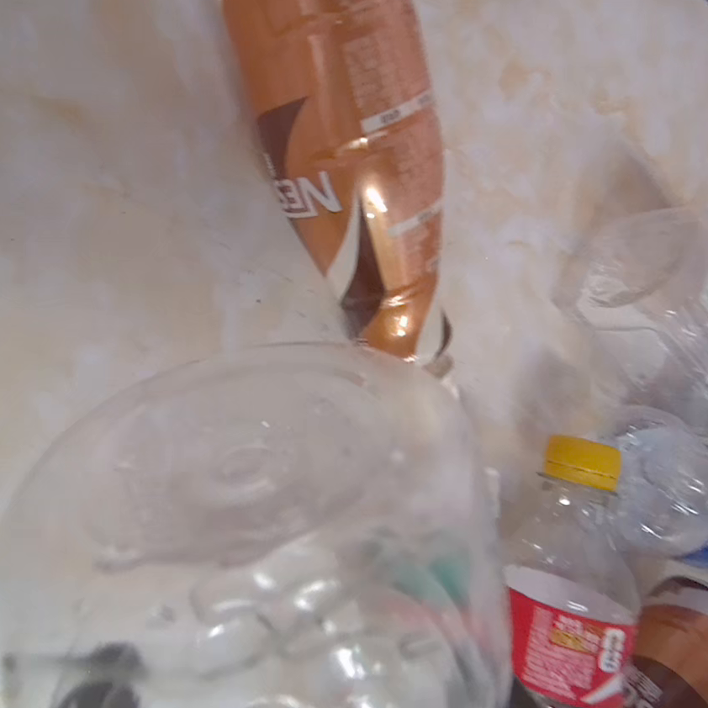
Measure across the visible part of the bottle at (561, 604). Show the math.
True size ≈ 5.1 cm
Endpoints: (511, 609), (639, 598)
Apparent size = √((639 − 511)² + (609 − 598)²) = 128 px
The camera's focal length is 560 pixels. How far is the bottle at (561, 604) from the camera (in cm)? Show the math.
Distance = focal length × true size ÷ apparent size = 560 × 5.1 ÷ 128 = 22.3 cm
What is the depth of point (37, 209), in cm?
18.0
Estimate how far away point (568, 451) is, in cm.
24.2
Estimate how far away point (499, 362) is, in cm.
26.7
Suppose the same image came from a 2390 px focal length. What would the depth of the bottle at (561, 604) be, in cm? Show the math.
Distance = focal length × true size ÷ apparent size = 2390 × 5.1 ÷ 128 = 95.2 cm
